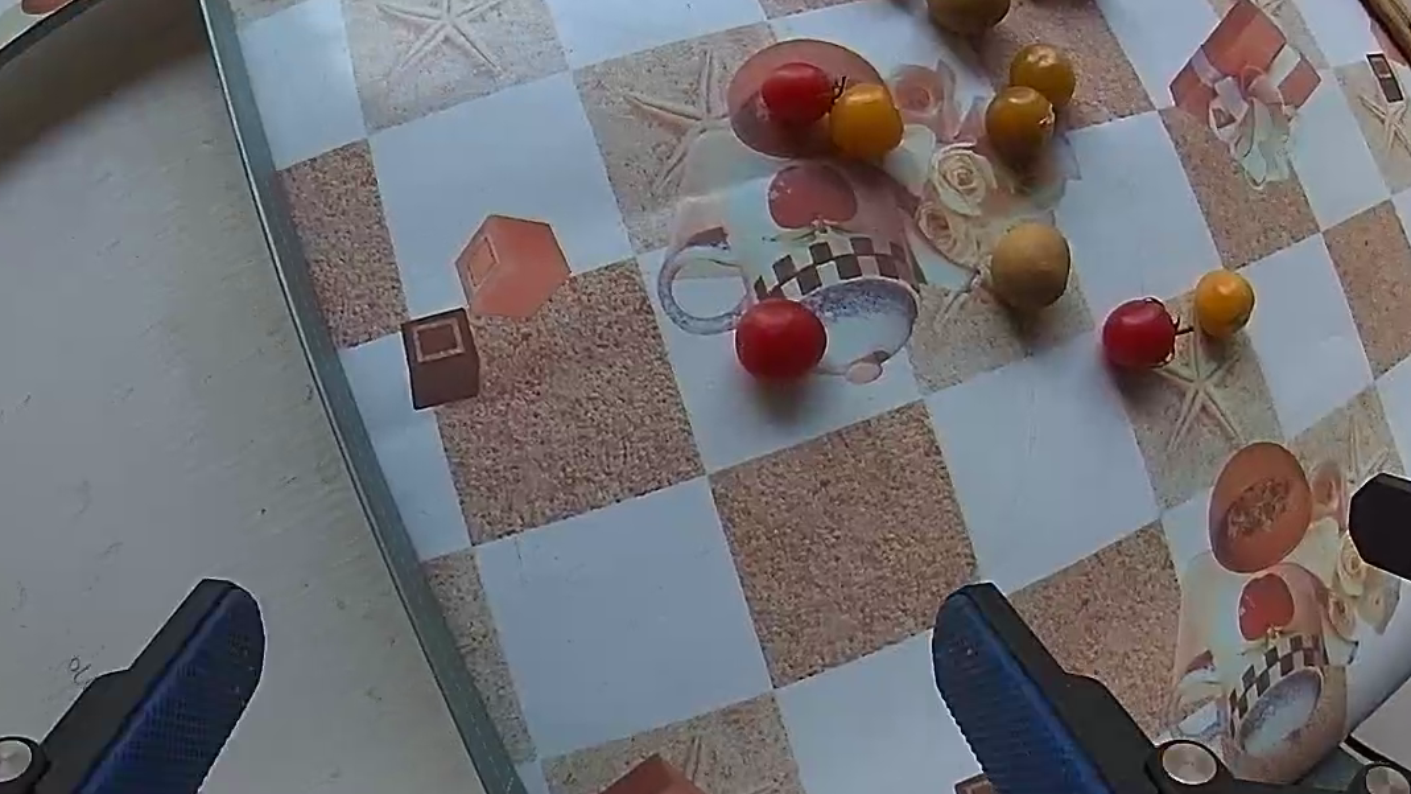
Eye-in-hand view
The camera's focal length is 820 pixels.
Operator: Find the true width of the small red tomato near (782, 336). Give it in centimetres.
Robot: 2.4 centimetres.
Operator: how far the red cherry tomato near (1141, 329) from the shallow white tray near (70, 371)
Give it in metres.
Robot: 0.329 metres.
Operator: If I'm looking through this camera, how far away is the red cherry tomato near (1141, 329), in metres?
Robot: 0.199 metres.
